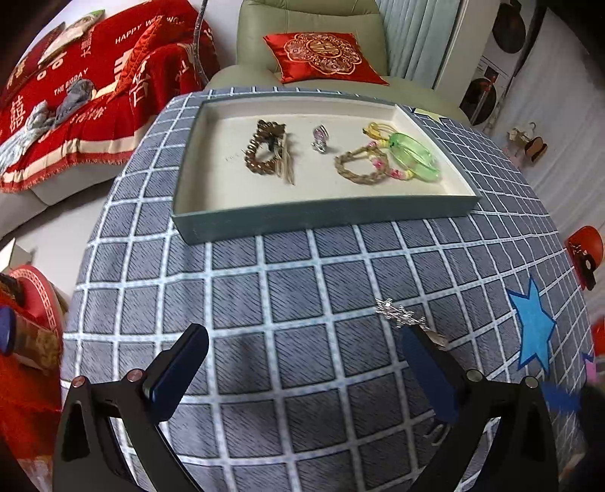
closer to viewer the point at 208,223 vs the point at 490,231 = point at 208,223
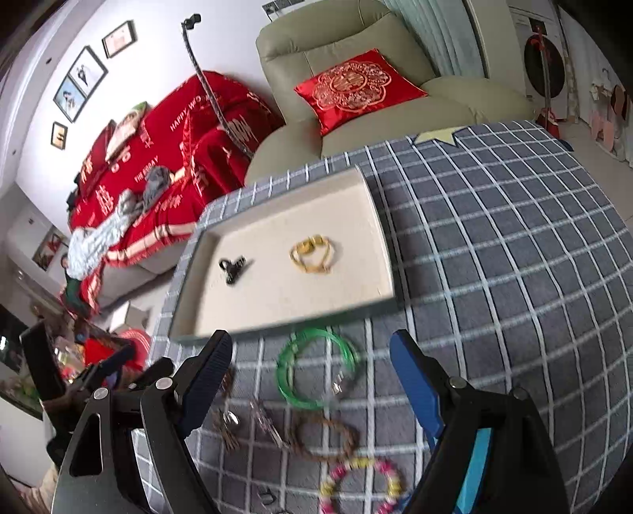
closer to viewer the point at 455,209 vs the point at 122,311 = point at 455,209
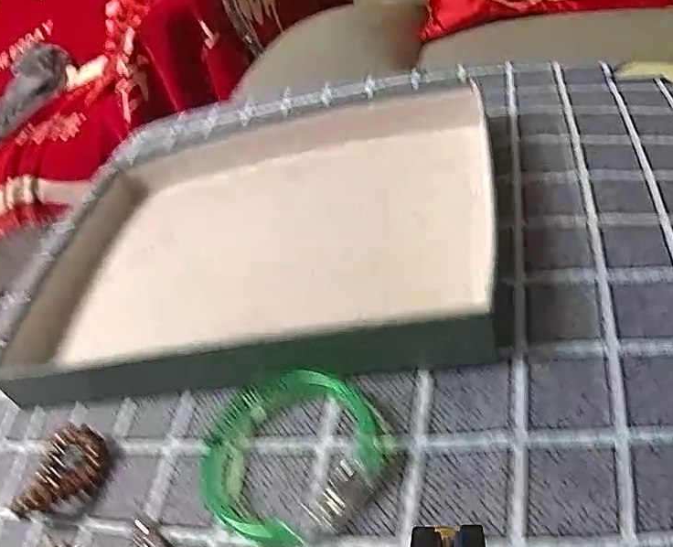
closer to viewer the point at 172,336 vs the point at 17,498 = point at 17,498
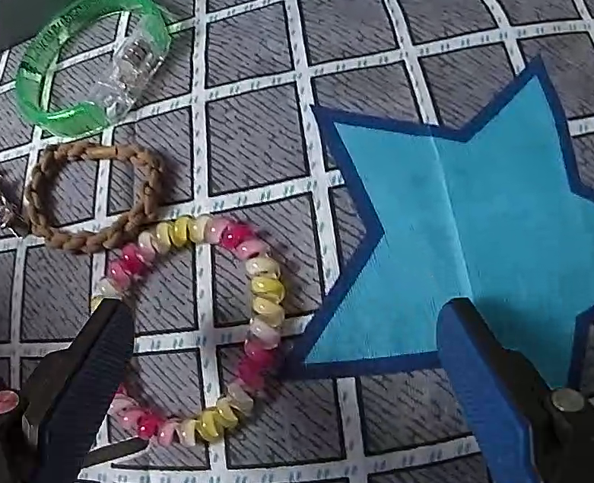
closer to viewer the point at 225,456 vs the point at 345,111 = point at 225,456
